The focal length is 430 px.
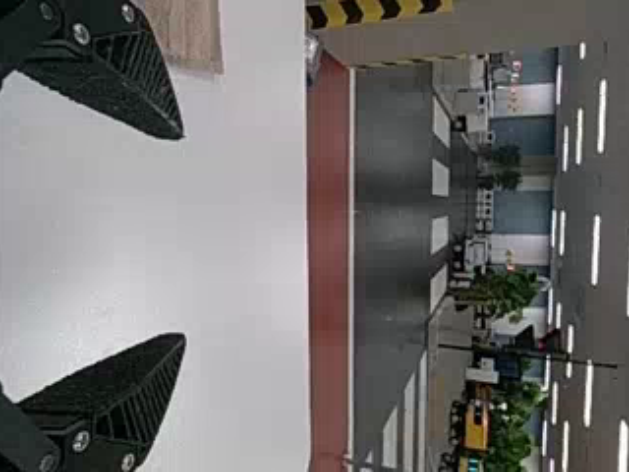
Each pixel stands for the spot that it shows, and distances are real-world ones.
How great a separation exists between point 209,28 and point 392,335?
4218 millimetres

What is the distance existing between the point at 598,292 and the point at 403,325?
4.751 m

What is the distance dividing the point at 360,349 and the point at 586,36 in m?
2.599

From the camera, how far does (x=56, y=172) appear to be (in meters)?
0.250

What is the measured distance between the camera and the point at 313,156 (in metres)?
2.560

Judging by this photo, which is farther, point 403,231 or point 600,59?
point 600,59

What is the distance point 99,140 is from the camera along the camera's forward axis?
274 mm

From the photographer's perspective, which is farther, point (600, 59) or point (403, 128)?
point (600, 59)

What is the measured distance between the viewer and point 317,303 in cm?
276.8

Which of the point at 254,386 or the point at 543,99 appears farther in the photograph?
the point at 543,99

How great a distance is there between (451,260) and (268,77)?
8.671 metres

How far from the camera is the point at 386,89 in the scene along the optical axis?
3.923 metres

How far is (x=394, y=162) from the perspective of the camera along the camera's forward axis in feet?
14.057

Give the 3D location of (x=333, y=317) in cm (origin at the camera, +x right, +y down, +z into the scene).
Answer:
(13.4, 56.5, 295.9)

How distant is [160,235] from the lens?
32.3 cm

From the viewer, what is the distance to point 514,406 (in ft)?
35.792

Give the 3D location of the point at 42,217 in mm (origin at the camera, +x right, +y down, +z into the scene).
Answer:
(-149, -10, 245)

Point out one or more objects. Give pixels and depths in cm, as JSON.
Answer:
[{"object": "towel", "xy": [189, 36], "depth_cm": 33.7}]
